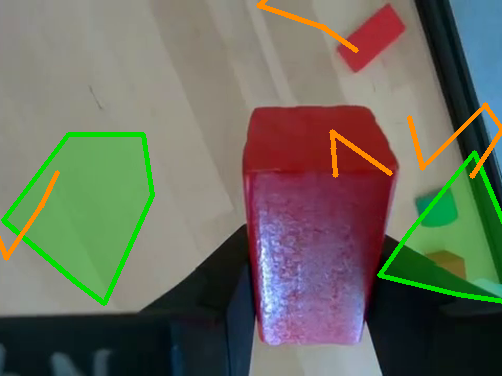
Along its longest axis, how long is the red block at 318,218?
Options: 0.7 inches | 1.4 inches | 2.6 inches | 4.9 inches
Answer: 2.6 inches
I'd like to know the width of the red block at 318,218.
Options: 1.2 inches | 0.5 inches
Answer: 1.2 inches
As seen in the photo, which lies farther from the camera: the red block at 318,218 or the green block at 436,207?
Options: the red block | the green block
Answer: the green block
